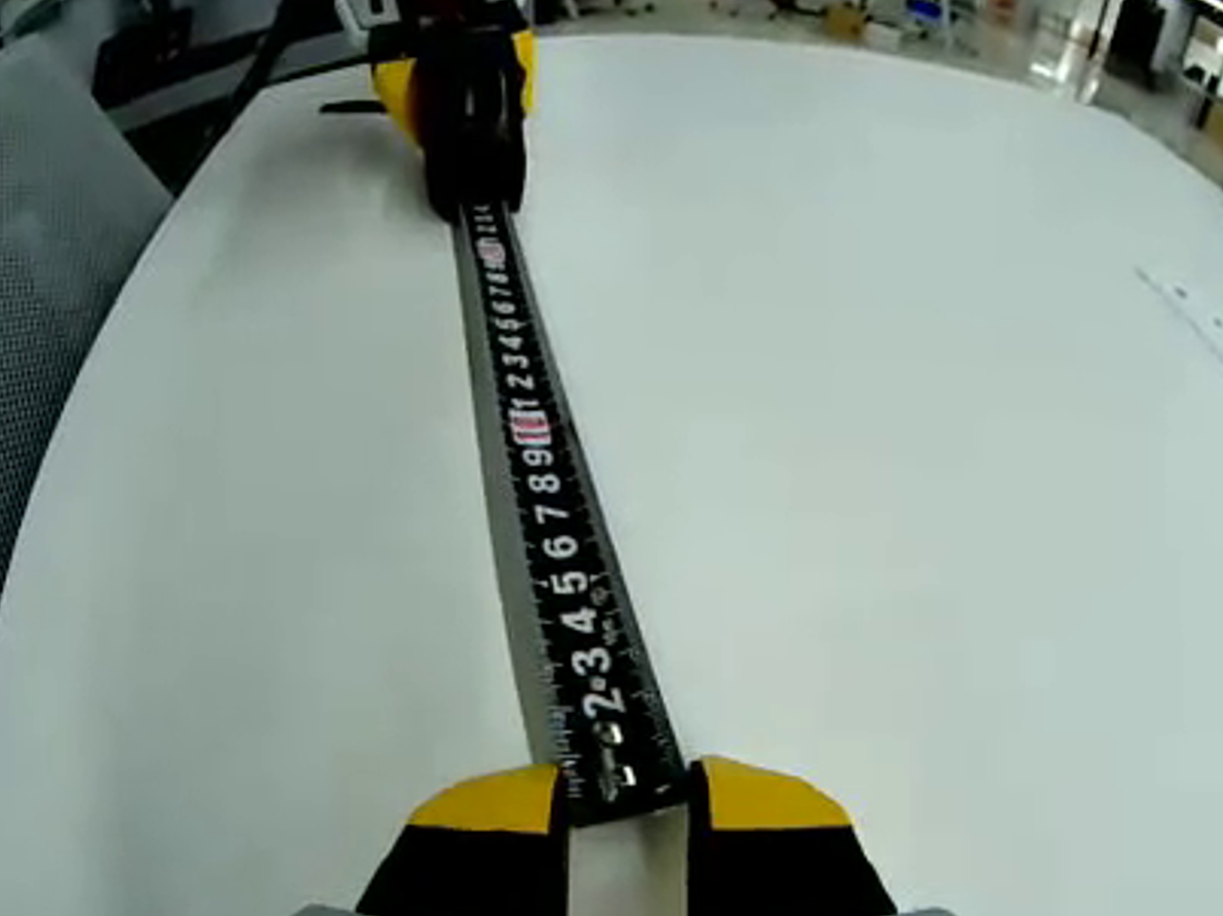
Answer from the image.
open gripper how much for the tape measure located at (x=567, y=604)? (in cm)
2.8 cm.
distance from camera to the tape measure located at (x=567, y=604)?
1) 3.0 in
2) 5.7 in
2) 5.7 in
